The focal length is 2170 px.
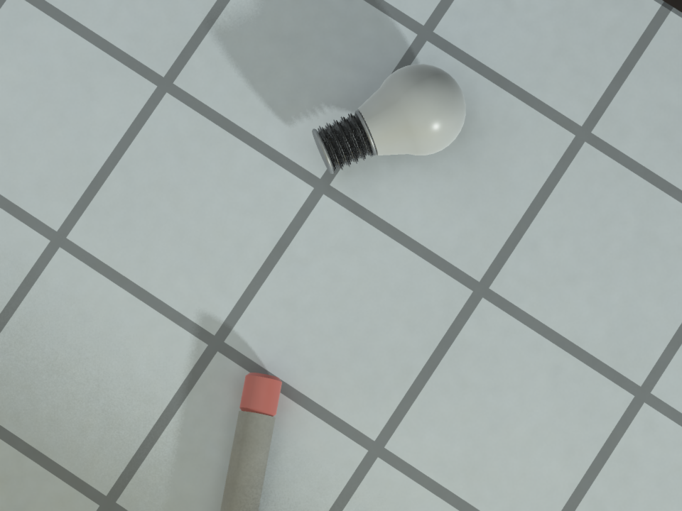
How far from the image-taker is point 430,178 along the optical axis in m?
0.61

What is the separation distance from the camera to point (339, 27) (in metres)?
0.61

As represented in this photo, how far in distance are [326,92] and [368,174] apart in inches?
1.04

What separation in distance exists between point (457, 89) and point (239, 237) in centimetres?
7.4

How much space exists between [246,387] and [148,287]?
41 millimetres

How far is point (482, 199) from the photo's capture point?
607 mm

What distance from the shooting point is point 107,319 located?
60.1cm

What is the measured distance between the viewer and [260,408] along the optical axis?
0.59 meters

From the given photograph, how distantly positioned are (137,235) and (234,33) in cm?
6.4

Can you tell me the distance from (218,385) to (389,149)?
0.08 meters

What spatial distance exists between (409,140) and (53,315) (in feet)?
0.36

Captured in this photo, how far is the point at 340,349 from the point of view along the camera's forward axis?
60.0 cm

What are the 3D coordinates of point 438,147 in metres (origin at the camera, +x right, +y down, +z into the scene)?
(0.027, -0.030, 0.593)

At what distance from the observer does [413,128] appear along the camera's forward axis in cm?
58.7

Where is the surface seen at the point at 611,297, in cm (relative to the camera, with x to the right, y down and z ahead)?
(7.5, 1.2, 60.2)

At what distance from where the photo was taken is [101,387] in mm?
598

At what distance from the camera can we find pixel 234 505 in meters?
0.58

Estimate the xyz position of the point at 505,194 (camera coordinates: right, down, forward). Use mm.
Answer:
(46, -17, 607)
